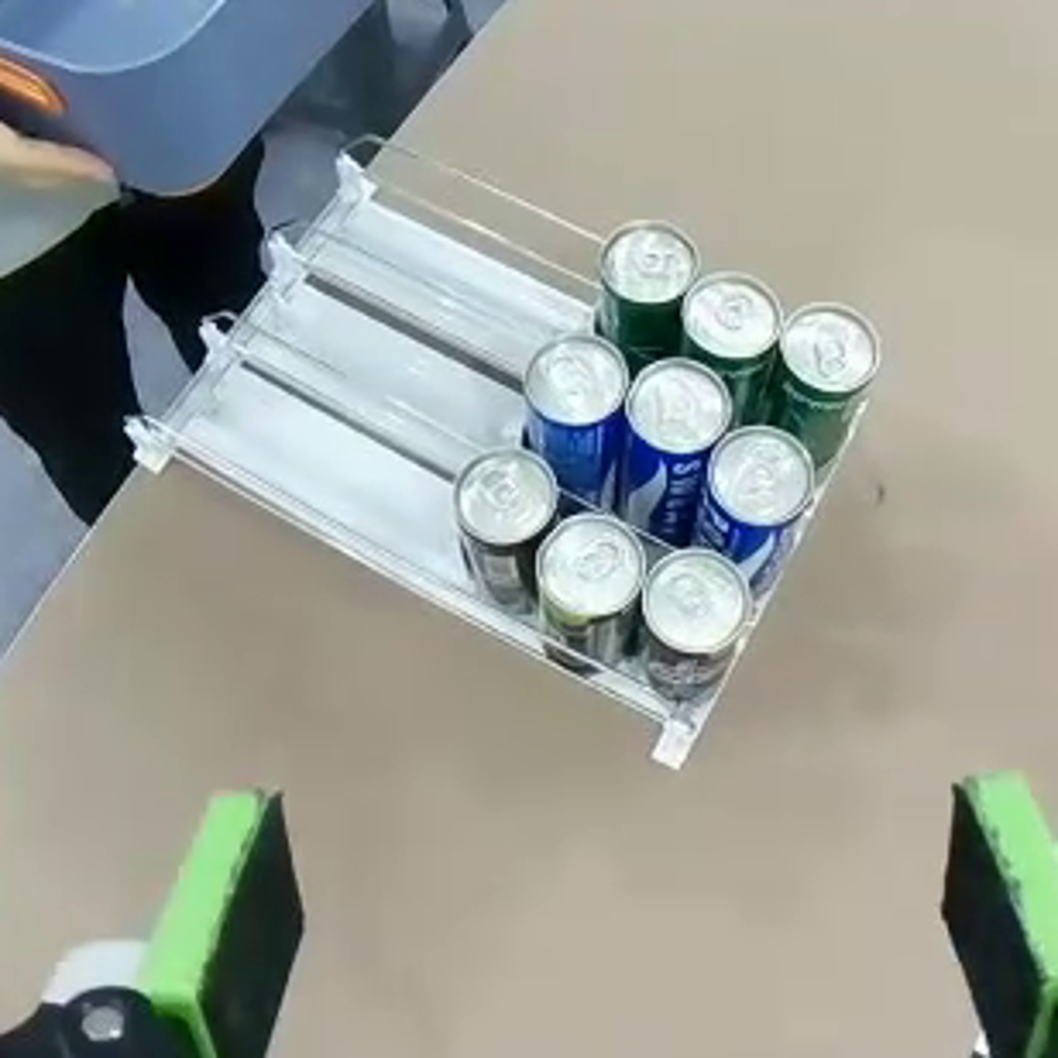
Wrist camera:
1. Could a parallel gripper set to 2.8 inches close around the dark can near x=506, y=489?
yes
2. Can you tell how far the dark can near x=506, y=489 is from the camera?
23.7 inches
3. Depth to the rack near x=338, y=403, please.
29.5 inches
